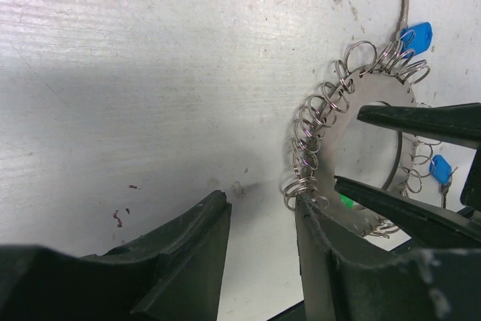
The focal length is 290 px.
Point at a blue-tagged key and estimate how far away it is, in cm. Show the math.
Position in the image: (416, 37)
Edge pixels: (415, 24), (418, 54)
Apparent span = sqrt((418 - 415)**2 + (54 - 24)**2) = 30 px
Actual span ~ 2.2 cm
Distance from the camera = focal length * actual span / apparent span = 290 * 2.2 / 30 = 21.3 cm
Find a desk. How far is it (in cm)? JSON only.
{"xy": [122, 100], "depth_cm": 12.0}
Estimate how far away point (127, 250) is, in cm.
7.3
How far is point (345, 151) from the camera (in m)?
0.213
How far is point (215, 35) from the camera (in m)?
0.136
